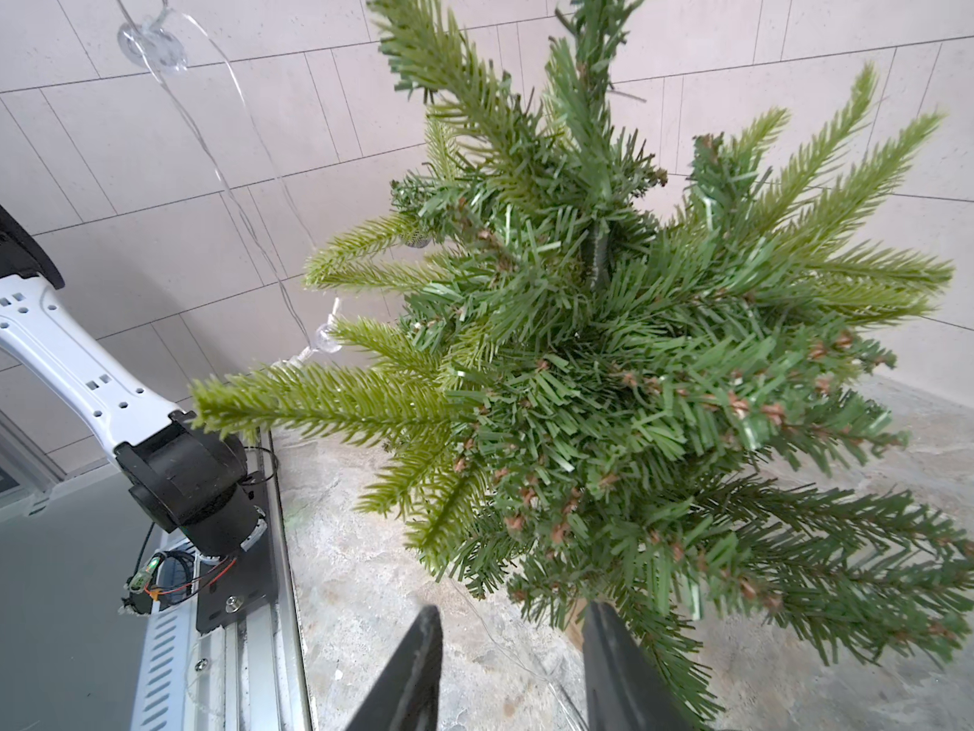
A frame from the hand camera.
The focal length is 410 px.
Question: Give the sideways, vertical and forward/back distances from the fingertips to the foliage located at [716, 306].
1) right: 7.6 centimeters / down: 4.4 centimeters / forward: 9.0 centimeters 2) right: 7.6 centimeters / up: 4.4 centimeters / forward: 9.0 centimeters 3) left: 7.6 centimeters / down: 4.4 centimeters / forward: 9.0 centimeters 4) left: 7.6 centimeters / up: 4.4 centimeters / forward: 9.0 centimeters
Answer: 2

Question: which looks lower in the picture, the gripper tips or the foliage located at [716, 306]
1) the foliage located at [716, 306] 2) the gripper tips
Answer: 2

